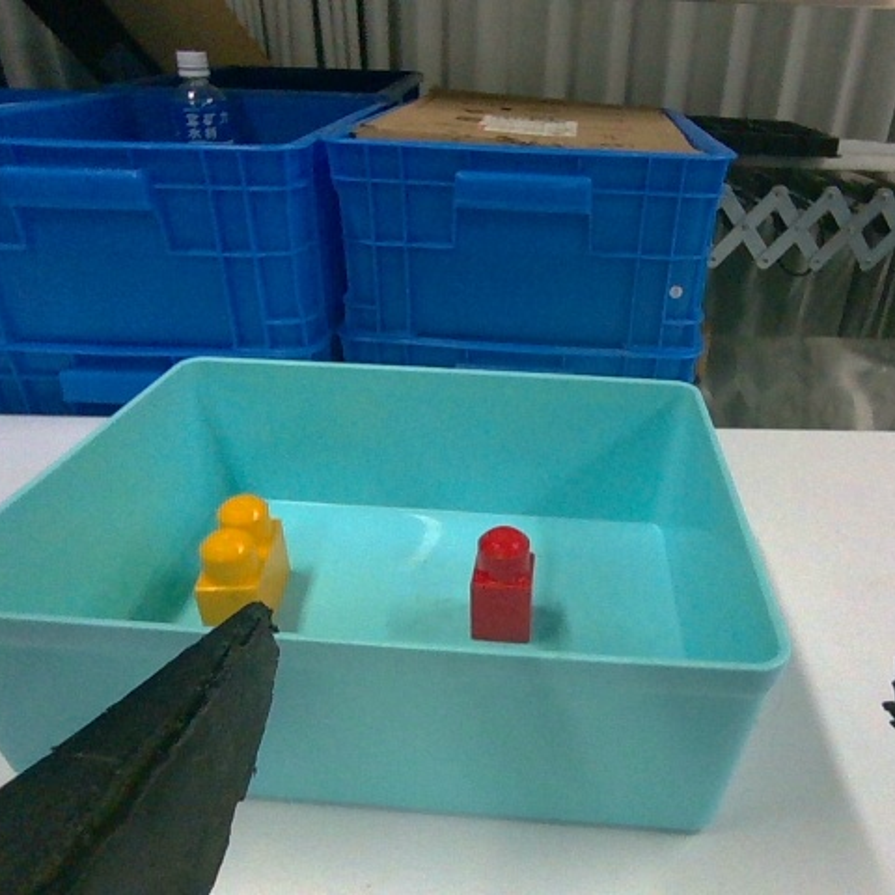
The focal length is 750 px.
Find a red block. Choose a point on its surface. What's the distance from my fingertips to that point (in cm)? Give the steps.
Where the fingertips would meet: at (590, 634), depth ≈ 10.1 cm
Red block: at (502, 588), depth ≈ 36.3 cm
Ahead = object depth - fingertip depth = 36.3 - 10.1 = 26.2 cm
Right of the fingertips ≈ -1.9 cm
Down from the fingertips ≈ 3.7 cm
Total distance = √(ahead² + right² + down²) = √(26.2² + (-1.9)² + 3.7²) = 26.5 cm
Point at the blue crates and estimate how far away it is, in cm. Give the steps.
Pixel: (517, 232)
Edges: (345, 256), (712, 229)
Apparent span = √((712 - 345)² + (256 - 229)²) = 368 px
Physical span ≈ 29.1 cm
Depth = focal length × physical span / apparent span = 750 × 29.1 / 368 = 59.3 cm
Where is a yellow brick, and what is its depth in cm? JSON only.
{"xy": [241, 562], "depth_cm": 35.4}
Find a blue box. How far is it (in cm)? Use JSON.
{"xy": [398, 716], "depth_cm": 26.3}
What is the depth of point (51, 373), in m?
0.60
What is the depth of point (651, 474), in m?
0.47
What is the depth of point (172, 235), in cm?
55.1
